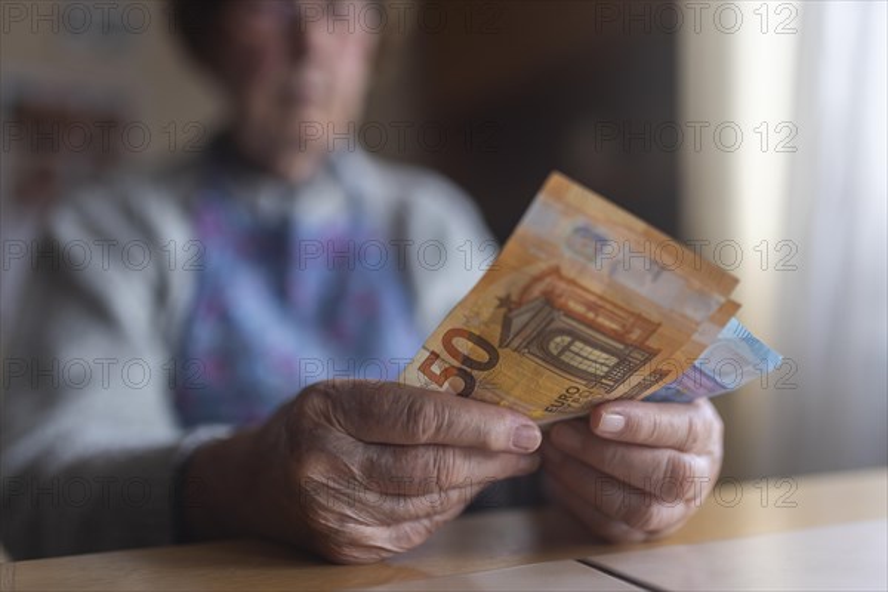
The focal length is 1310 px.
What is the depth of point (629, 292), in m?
0.467
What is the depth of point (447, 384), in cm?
49.1
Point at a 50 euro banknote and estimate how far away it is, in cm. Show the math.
Location: (588, 315)
Edges: (425, 342), (736, 304)
Size in pixels = √((736 - 425)² + (342 - 304)²) = 313 px
True size ≈ 11.3 cm
Depth = focal length · true size / size in pixels = 1310 · 11.3 / 313 = 47.3 cm
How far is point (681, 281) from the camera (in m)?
0.465
